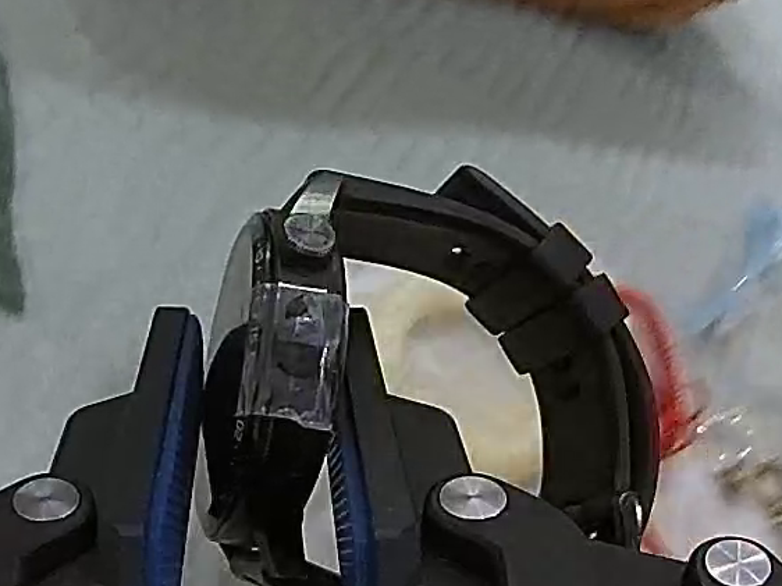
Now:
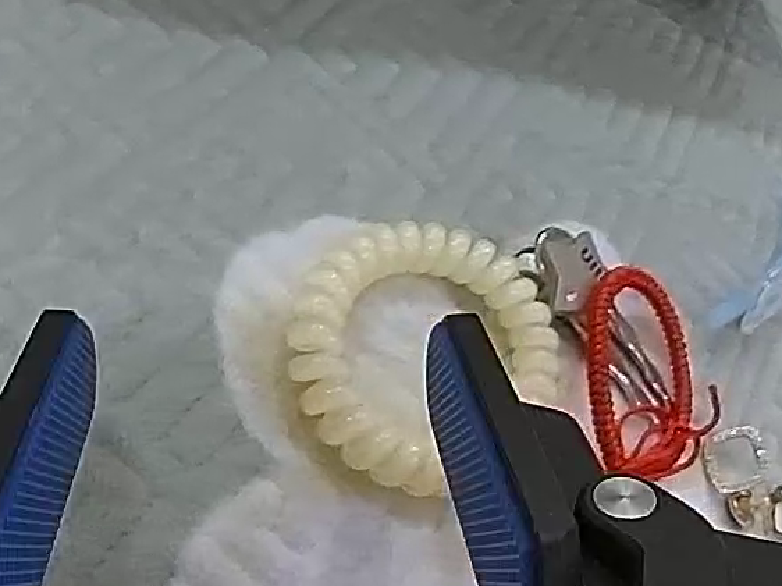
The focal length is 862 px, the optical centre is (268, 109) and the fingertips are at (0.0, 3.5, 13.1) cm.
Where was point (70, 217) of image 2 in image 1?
[165, 287]
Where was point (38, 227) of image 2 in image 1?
[140, 297]
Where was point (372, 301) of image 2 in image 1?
[417, 338]
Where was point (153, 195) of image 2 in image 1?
[230, 264]
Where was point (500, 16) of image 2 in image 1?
[492, 79]
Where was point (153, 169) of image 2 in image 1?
[225, 241]
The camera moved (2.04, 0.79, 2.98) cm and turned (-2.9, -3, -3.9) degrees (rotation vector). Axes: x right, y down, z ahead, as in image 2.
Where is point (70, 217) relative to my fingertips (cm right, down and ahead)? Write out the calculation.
In image 1: (165, 287)
Lens distortion: small
Corrected for the turn = (165, 287) rotated by (2.9, 3, 3.9) degrees = (201, 235)
Shift in x = 201 - 70 = 131 px
Pixels from centre = 201 - 268 = -67 px
Depth = (focal length * move right - pixels from centre * move ahead) / shift = (862 * 2.04 - (-67) * 2.98) / 131 = (1758.48 - (-199.66)) / 131 = 1958.14 / 131 = 14.9 cm
Right of the camera = (x - centre x) * depth / focal length = (70 - 268) * 14.9 / 862 = -3.4 cm
Down from the camera = (y - centre y) * depth / focal length = (217 - 109) * 14.9 / 862 = 1.9 cm
From the fingertips = (right, down, depth) - fingertips = (-3.4, 1.9, 14.9) - (0.0, 3.5, 13.1) = (-3.4, -1.6, 1.8) cm
Would closing now pinch that exact spot? no
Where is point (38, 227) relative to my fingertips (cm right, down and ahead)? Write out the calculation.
In image 1: (140, 297)
Lens distortion: small
Corrected for the turn = (140, 297) rotated by (2.9, 3, 3.9) degrees = (176, 243)
Shift in x = 176 - 38 = 138 px
Pixels from centre = 176 - 268 = -92 px
Depth = (focal length * move right - pixels from centre * move ahead) / shift = (862 * 2.04 - (-92) * 2.98) / 138 = (1758.48 - (-274.16)) / 138 = 2032.64 / 138 = 14.7 cm
Right of the camera: about -4.1 cm
Down from the camera: about 2.1 cm
From the fingertips = (right, down, depth) - fingertips = (-4.1, 2.1, 14.7) - (0.0, 3.5, 13.1) = (-4.1, -1.4, 1.6) cm
Would closing now pinch that exact spot? no
